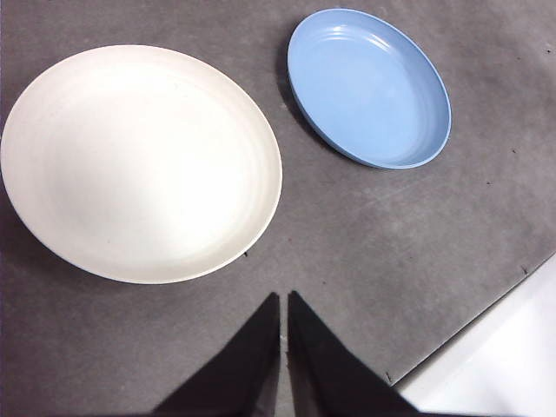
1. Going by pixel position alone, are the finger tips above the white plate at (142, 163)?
no
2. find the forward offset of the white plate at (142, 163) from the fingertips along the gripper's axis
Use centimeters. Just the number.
21
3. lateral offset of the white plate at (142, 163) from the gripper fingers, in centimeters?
left 12
